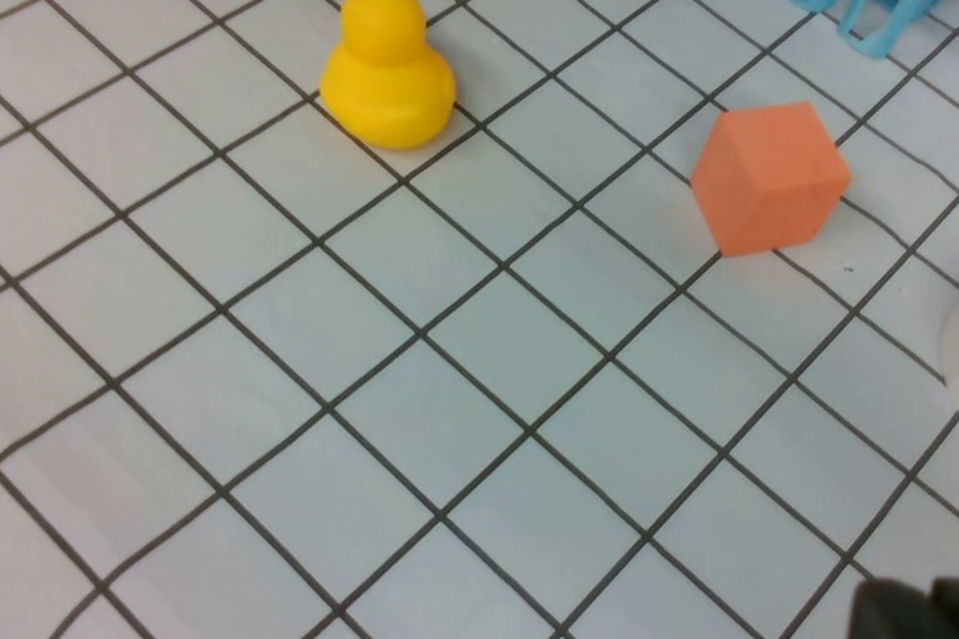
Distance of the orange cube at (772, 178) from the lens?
34.5 cm
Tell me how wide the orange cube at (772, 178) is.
5.4 cm
